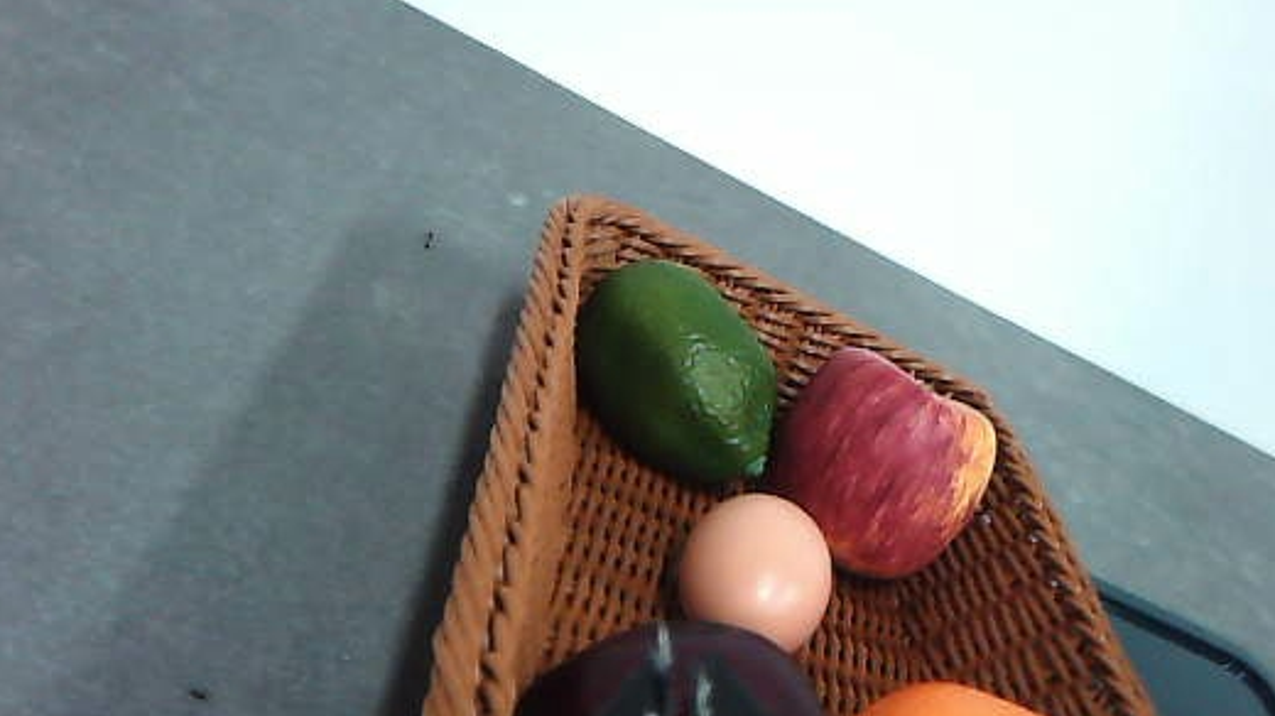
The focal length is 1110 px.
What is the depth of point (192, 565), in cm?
26.7
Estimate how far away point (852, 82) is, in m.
0.705
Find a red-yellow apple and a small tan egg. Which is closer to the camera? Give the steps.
Red-yellow apple: pixel (879, 462), depth ≈ 35.1 cm
Small tan egg: pixel (756, 567), depth ≈ 29.8 cm
Comparison: 29.8 < 35.1
Closer: small tan egg
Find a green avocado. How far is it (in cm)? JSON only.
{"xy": [677, 366], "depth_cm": 35.4}
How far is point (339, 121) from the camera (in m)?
0.500
